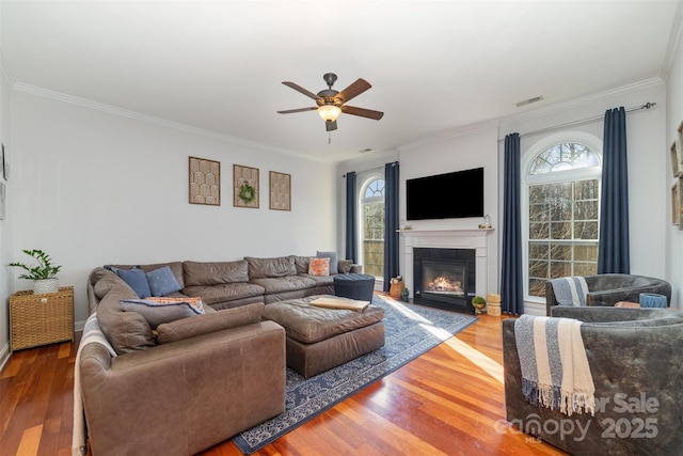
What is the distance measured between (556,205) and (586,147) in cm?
80

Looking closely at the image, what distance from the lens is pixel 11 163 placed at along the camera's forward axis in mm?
3273

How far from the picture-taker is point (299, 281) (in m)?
4.85

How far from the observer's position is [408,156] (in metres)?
5.54

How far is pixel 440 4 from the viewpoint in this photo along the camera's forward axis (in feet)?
7.06

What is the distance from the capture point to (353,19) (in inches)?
89.7

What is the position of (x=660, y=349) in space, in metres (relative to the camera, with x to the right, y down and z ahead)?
(1.52, 0.58, 1.41)

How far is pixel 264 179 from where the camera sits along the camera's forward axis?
18.3 ft

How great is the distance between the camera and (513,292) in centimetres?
426

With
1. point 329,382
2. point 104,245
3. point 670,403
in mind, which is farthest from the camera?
point 104,245

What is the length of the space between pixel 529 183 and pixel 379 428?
395 centimetres

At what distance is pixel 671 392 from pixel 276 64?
11.6 feet

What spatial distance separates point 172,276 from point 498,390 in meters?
3.92

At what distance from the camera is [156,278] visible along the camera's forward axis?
12.4 feet

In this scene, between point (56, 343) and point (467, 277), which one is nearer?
point (56, 343)

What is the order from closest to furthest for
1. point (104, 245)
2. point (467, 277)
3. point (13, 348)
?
point (13, 348) → point (104, 245) → point (467, 277)

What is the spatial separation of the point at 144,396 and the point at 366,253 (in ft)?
17.8

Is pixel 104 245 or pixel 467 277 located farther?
pixel 467 277

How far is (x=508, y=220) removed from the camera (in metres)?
4.29

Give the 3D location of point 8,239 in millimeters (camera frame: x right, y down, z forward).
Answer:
(-3513, 124, 3111)

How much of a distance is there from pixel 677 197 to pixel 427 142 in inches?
128

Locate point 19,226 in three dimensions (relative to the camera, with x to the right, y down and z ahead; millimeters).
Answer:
(-3638, -12, 3340)

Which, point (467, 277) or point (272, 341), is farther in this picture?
point (467, 277)
